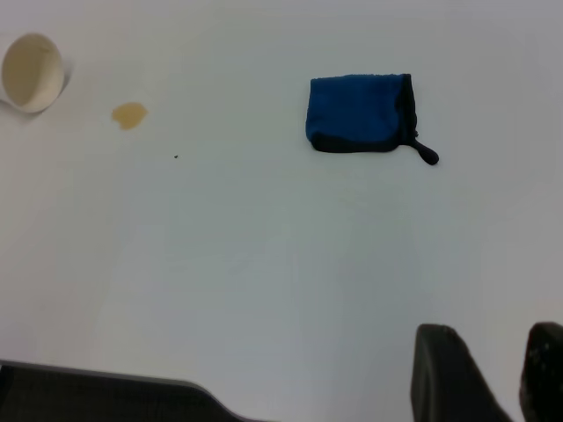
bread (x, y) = No bread in view
tan blot position in the image = (x=129, y=115)
